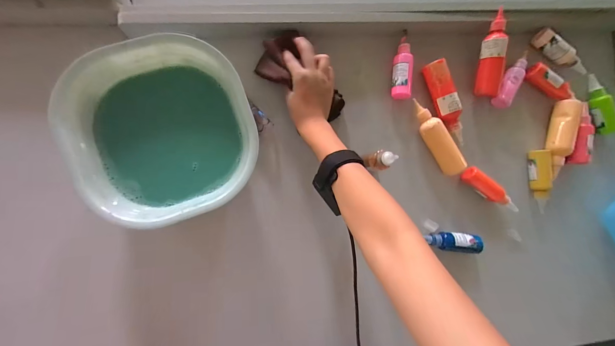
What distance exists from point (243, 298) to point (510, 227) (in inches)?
19.52

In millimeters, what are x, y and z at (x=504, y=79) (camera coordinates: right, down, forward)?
(351, -166, 480)

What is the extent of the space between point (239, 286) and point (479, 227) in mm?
446

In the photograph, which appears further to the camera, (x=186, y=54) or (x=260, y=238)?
(x=260, y=238)

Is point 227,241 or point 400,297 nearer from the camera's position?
point 400,297

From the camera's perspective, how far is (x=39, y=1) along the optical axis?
38.3 cm

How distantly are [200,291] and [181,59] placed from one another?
364 millimetres

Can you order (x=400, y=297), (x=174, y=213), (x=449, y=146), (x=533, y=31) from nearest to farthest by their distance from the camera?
1. (x=400, y=297)
2. (x=174, y=213)
3. (x=449, y=146)
4. (x=533, y=31)

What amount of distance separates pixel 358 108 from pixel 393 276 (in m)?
0.320

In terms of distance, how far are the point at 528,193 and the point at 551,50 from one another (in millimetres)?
270

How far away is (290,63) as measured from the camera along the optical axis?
41.0 cm

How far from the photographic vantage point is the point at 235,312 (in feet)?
1.492

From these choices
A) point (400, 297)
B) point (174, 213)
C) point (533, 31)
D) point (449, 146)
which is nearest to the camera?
point (400, 297)

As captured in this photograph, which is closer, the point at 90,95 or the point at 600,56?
the point at 90,95

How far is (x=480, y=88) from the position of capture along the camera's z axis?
478 mm

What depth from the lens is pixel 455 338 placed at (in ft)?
0.596

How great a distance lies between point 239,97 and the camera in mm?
370

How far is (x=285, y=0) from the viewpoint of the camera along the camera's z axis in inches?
24.58

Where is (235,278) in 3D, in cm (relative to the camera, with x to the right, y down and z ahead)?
(-12.3, 18.2, 46.2)

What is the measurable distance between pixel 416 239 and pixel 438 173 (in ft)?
0.837

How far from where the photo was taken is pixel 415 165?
46.9cm

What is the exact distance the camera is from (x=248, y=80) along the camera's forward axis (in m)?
0.449

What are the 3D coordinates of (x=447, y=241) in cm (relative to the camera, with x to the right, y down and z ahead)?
(23.7, 11.7, 45.7)
